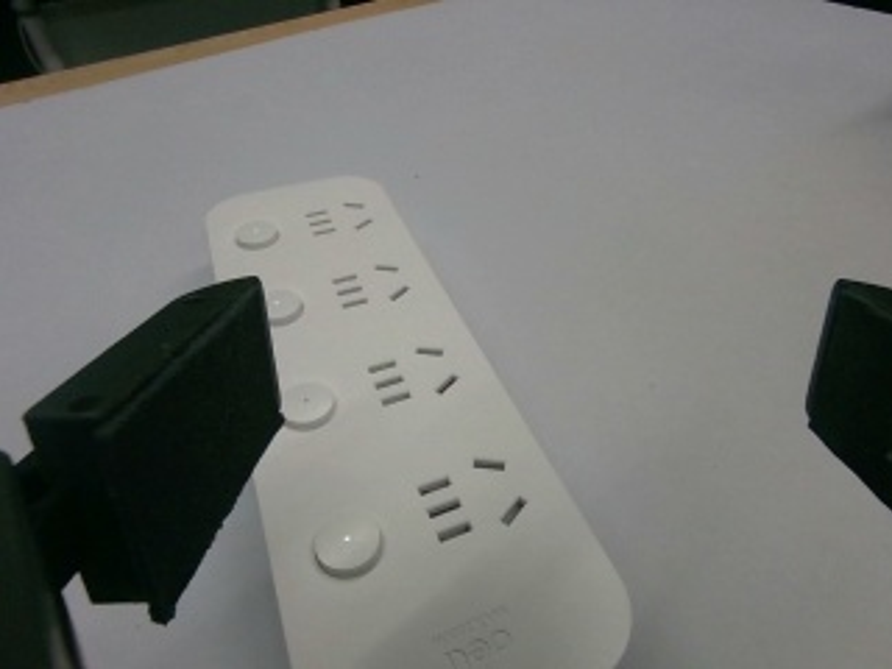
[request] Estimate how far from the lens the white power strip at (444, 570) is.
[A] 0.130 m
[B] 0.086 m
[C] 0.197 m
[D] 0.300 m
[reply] [A] 0.130 m
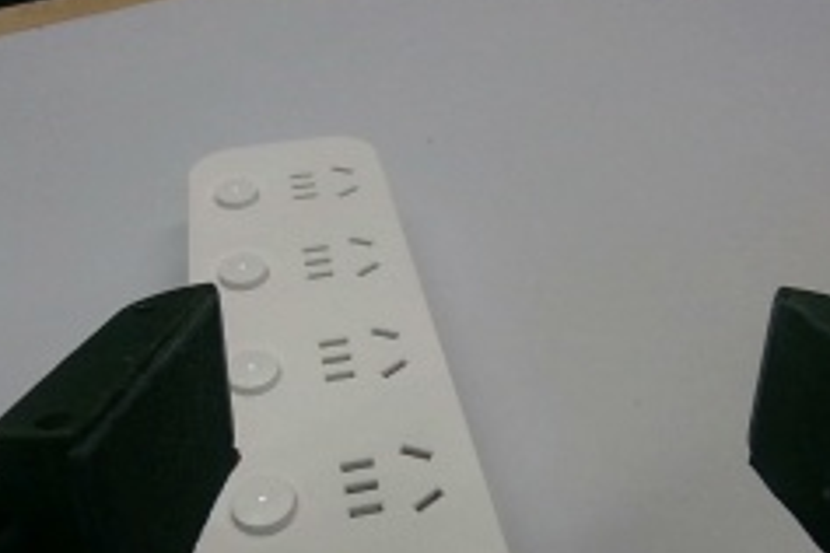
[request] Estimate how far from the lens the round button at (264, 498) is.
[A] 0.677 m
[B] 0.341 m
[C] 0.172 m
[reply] [C] 0.172 m
